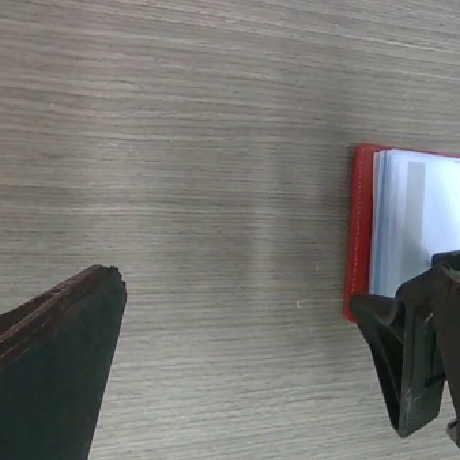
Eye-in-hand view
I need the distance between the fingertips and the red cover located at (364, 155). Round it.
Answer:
0.17 m
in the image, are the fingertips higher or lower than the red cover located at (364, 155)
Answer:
lower
